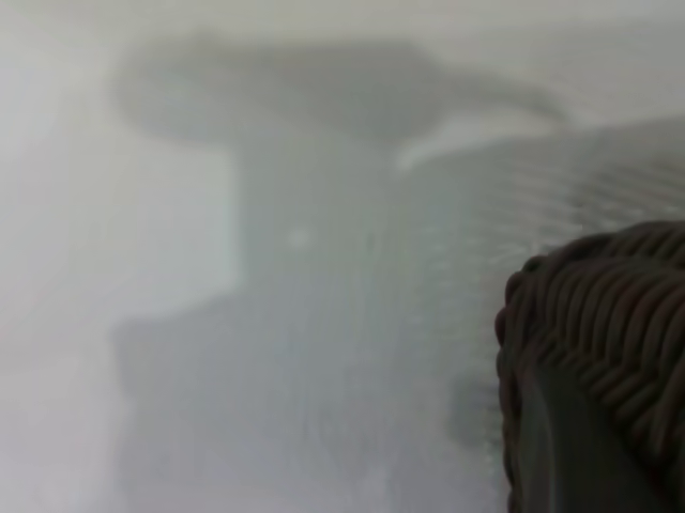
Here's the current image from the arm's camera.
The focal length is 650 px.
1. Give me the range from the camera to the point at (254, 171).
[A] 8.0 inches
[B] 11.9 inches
A
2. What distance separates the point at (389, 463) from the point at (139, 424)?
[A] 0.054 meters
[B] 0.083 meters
B
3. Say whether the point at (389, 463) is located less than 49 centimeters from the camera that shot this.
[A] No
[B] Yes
B
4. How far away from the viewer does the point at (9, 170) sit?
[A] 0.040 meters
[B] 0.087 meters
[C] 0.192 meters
C
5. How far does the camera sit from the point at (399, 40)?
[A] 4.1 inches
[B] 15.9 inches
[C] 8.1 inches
C
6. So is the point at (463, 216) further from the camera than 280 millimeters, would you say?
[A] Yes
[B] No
B
